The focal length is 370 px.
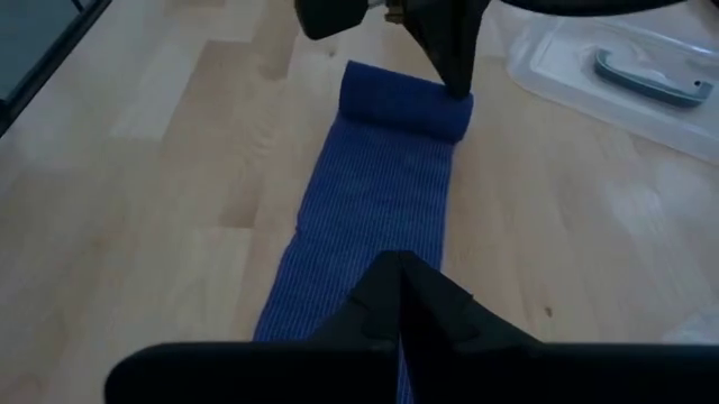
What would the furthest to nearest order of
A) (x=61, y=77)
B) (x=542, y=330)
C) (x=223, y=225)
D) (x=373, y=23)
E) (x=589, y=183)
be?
(x=373, y=23)
(x=61, y=77)
(x=589, y=183)
(x=223, y=225)
(x=542, y=330)

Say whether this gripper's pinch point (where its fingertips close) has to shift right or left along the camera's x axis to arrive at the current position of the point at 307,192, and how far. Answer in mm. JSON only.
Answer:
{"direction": "left", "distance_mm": 51}

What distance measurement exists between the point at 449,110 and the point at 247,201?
0.166m

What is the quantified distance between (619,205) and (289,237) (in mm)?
246

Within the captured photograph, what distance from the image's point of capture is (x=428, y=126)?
0.287 meters

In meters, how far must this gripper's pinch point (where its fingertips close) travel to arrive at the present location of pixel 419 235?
0.140

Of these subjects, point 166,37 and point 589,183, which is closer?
point 589,183

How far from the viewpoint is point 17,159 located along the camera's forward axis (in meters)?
0.273

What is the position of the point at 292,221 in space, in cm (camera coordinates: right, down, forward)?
(-4.9, 1.2, 25.2)

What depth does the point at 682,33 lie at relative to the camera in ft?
1.388

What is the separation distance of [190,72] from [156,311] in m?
0.232

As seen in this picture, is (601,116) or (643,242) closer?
(643,242)

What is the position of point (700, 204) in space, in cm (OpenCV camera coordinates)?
(25.9, 0.0, 27.8)

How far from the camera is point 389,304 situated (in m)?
0.071

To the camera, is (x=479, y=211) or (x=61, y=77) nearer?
(x=479, y=211)

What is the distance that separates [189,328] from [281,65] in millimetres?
253

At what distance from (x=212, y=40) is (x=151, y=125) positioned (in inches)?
5.05

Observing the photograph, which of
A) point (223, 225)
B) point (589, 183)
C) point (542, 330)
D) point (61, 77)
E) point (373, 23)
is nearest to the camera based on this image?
point (542, 330)

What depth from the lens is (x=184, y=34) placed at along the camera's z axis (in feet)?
1.241

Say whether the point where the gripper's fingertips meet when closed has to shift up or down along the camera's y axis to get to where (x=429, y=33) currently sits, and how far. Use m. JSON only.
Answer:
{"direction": "up", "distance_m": 0.131}

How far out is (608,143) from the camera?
0.311 metres

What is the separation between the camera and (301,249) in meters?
0.239

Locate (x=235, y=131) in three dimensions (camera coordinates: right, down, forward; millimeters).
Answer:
(-106, -60, 300)

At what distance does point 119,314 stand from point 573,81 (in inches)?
16.69

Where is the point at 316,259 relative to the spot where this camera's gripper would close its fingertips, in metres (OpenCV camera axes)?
(-0.041, 0.017, 0.127)

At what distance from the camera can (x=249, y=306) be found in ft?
0.713

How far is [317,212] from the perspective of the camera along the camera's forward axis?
10.02 inches
